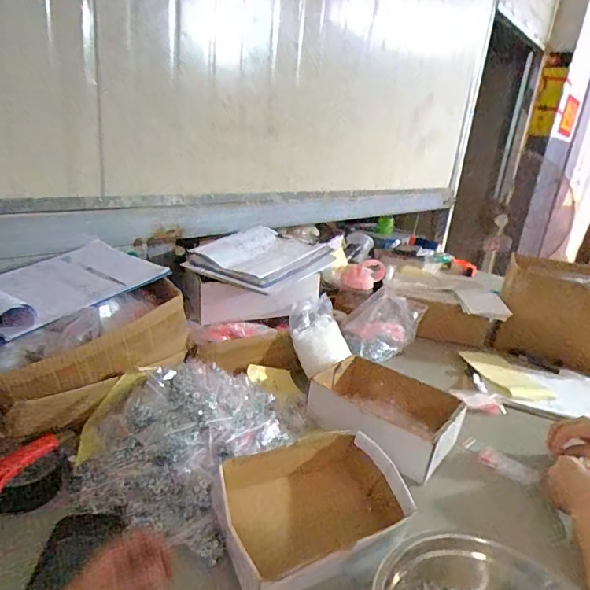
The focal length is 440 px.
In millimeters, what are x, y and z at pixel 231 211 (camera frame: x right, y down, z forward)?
(-184, -243, 1274)

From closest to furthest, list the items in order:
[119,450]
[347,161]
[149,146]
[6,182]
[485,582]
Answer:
[485,582] → [119,450] → [6,182] → [149,146] → [347,161]

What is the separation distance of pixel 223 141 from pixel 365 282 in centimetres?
60.3

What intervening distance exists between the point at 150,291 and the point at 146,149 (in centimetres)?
57.2

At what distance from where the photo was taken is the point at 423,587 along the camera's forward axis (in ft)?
1.748

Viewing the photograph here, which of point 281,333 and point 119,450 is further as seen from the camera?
point 281,333

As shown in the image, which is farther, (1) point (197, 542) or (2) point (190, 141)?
(2) point (190, 141)

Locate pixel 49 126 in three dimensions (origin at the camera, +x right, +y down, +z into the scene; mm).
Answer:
(-399, -274, 713)

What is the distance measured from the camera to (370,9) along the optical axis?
1.763m

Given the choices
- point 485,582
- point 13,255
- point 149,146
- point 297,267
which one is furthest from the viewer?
point 149,146

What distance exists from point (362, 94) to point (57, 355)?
1291 millimetres

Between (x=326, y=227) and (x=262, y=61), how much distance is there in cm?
74.8

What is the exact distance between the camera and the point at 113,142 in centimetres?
115.2

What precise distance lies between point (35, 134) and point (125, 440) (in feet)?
1.663

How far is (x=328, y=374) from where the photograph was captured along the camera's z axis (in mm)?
915

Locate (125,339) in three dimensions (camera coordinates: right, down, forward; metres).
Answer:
(-0.281, 0.074, 0.729)

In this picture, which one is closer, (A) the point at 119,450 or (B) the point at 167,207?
(A) the point at 119,450

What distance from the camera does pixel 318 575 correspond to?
519mm

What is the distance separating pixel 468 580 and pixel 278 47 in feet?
4.170

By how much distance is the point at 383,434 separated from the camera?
0.790 m

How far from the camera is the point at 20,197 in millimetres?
796

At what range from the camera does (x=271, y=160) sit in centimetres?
146.5

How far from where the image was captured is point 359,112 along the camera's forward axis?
1.521 metres
